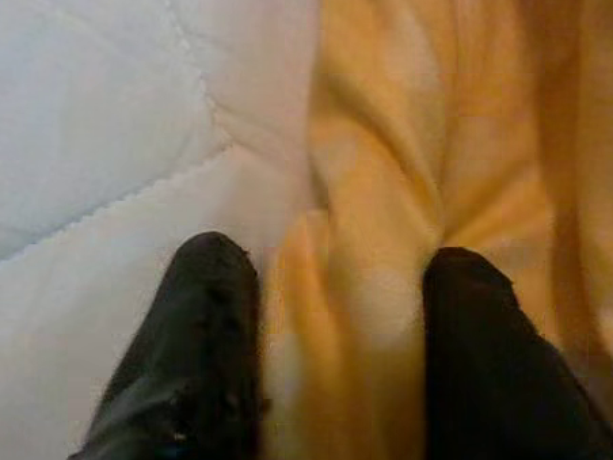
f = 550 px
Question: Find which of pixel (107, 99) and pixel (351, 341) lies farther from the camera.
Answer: Pixel (107, 99).

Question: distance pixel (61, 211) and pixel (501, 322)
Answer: 76 mm.

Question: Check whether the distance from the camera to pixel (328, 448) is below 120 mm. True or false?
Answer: True.

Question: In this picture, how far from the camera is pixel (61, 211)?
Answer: 98 mm.

